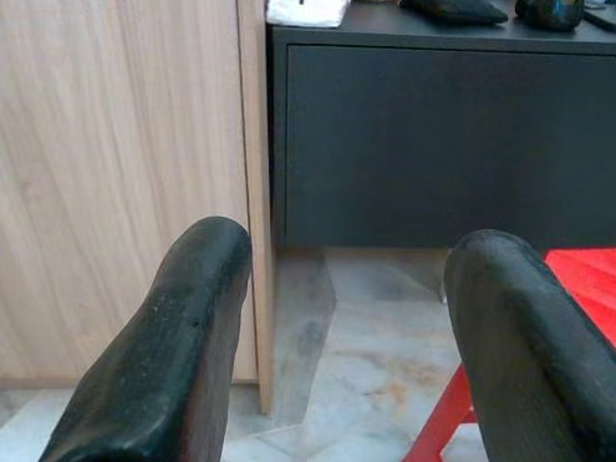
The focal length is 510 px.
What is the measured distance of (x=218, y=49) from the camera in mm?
490

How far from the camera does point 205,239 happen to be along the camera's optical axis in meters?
0.094

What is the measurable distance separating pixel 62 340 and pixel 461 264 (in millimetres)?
758

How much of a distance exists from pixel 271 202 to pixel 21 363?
1.479ft

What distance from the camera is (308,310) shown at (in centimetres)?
106.4

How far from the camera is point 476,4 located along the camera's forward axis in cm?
72.7

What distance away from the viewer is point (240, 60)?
0.501 metres

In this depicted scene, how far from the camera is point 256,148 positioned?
0.557 m

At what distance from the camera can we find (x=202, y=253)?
88 millimetres

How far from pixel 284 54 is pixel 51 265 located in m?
0.408

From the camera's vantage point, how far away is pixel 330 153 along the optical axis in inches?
29.84

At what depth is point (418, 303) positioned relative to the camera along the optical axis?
1095 millimetres

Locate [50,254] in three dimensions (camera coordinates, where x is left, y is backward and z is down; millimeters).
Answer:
(325, -639, 30)

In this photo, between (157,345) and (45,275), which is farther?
(45,275)

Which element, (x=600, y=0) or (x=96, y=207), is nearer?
(x=96, y=207)

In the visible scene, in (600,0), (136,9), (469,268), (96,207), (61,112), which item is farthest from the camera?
(600,0)

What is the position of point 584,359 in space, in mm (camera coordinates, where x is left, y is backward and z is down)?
(-35, -64, 16)

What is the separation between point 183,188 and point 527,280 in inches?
21.19

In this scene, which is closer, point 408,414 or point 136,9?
point 136,9

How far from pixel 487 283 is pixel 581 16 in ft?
2.620

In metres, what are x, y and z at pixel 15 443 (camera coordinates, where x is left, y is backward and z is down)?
(0.461, -0.795, 0.335)

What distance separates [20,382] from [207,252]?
0.889 metres

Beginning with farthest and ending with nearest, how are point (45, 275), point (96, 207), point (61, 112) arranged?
point (45, 275) > point (96, 207) > point (61, 112)
